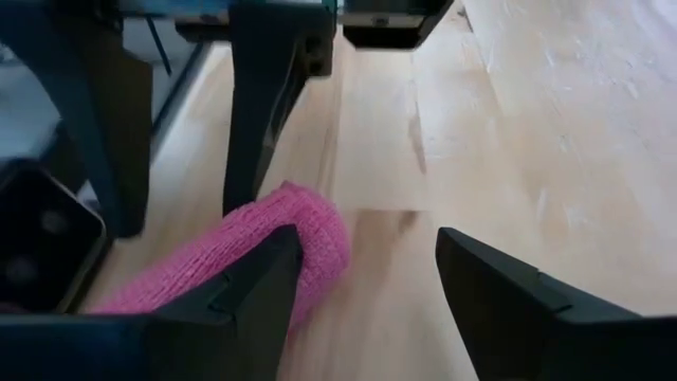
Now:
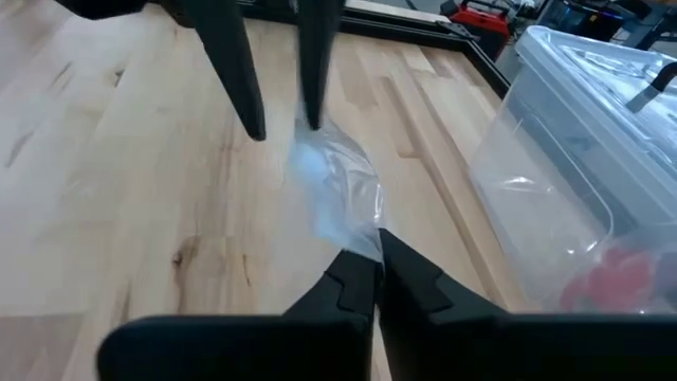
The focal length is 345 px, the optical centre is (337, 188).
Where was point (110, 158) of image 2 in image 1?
[584, 133]
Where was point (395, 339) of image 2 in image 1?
on the gripper
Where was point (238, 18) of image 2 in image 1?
moved
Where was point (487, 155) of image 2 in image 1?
out of view
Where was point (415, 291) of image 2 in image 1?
on the gripper
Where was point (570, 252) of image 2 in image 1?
out of view
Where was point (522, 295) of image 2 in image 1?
out of view
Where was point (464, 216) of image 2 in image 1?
out of view
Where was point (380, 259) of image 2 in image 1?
on the gripper
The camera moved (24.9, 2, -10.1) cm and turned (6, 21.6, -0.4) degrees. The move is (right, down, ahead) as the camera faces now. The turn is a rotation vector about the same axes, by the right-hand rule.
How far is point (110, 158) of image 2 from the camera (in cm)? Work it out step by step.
Same point in image 1: (584, 133)
Lens distortion: small
Corrected for the turn = (584, 133) rotated by (-6, -21.6, 0.4) degrees = (422, 177)
Shift in x = 422 - 110 = 312 px
Pixels from centre = 422 - 337 = 85 px
Depth = (focal length * move right - pixels from centre * move ahead) / shift = (345 * 24.9 - 85 * (-10.1)) / 312 = (8590.5 - (-858.5)) / 312 = 9449 / 312 = 30.3 cm
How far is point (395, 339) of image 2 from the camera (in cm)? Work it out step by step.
Same point in image 1: it moves with the camera, so can't triangulate
Depth: about 7.8 cm
